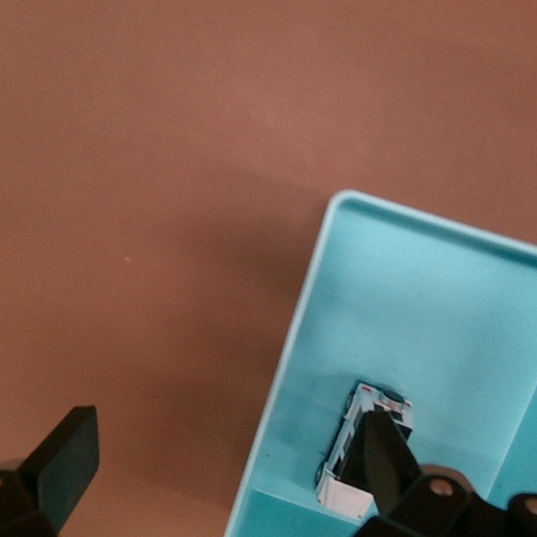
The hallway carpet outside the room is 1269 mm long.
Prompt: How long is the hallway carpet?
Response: 1269 mm

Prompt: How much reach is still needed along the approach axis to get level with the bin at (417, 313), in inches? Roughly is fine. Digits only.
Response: 10

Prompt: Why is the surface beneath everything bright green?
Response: It isn't green; it's reddish-brown.

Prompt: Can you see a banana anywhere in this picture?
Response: No, there isn't one.

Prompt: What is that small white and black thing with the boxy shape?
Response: It looks like a small toy vehicle.

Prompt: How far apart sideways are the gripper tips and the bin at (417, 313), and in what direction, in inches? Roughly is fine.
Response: 6 to the right

